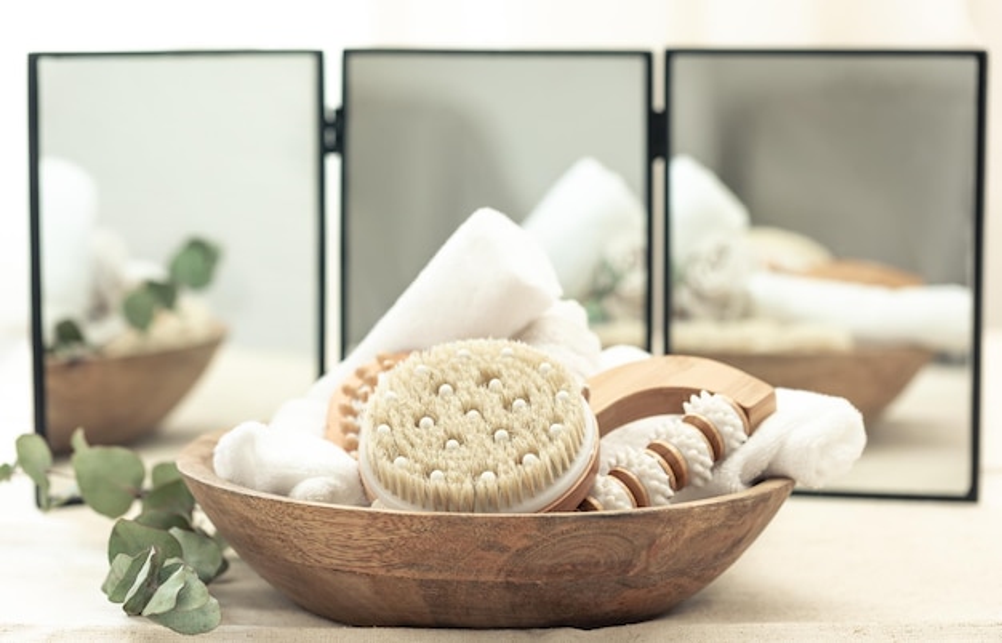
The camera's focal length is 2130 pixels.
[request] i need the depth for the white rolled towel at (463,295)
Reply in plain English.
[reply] Its depth is about 37.2 inches.
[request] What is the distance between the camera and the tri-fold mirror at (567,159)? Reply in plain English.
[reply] Its depth is about 46.6 inches.
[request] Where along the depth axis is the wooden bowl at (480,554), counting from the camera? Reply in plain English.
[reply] That's 32.3 inches.
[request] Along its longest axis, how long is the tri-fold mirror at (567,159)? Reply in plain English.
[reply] 20.9 inches, roughly.
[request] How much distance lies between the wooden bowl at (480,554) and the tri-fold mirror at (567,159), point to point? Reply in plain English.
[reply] Around 16.0 inches.
